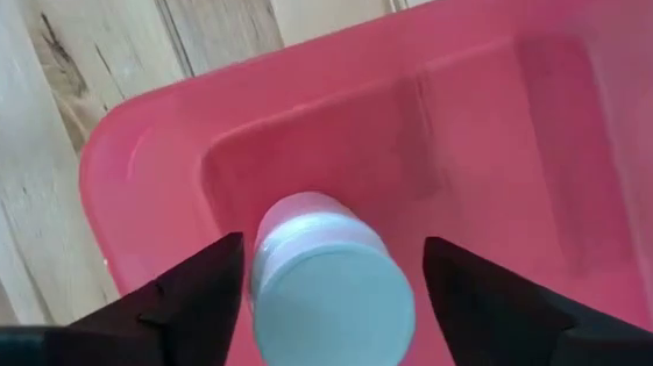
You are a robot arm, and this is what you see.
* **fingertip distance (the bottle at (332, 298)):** 31 millimeters
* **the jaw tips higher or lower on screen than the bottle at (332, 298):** higher
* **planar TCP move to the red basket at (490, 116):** right 65 millimeters; up 31 millimeters
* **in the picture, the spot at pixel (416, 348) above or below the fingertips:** below
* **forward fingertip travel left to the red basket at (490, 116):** 59 millimeters
